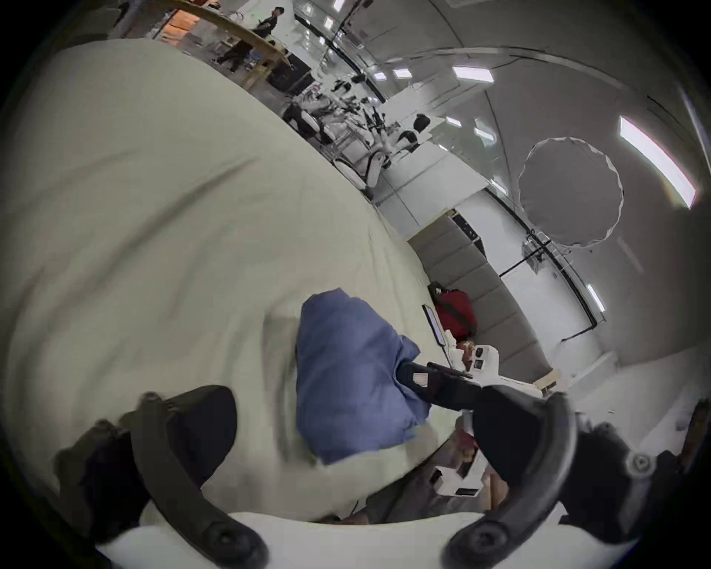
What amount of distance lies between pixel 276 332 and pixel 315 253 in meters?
0.17

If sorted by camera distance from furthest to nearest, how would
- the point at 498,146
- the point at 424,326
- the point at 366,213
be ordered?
the point at 498,146 → the point at 366,213 → the point at 424,326

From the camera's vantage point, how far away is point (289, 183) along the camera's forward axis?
1.271ft

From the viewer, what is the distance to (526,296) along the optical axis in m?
5.28

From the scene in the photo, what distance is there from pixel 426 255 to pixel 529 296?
650.4cm

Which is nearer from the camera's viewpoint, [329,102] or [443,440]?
[443,440]

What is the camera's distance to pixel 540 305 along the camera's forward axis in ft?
16.12

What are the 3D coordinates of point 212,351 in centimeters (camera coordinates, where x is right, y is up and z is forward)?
(-9.9, -4.6, 12.0)

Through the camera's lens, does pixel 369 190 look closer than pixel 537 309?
Yes

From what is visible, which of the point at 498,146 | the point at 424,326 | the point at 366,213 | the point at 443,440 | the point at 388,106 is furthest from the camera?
the point at 498,146

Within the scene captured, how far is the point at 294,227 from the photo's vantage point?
310mm

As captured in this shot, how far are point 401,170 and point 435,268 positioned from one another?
3108 millimetres

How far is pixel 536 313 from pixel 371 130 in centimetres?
673.1

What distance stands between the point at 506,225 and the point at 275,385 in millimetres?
8240

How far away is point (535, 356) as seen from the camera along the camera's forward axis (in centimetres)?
64.3

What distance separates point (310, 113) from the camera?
282.1 centimetres

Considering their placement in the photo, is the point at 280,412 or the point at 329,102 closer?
the point at 280,412

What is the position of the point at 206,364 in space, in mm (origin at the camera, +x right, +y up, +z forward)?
(-99, -53, 111)

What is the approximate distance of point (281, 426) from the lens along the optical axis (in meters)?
0.13

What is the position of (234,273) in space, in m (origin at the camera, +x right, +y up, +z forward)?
(-0.111, 0.010, 0.173)

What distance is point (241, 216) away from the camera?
22.0 centimetres

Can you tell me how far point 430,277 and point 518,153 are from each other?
25.239ft

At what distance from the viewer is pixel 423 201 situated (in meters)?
2.91
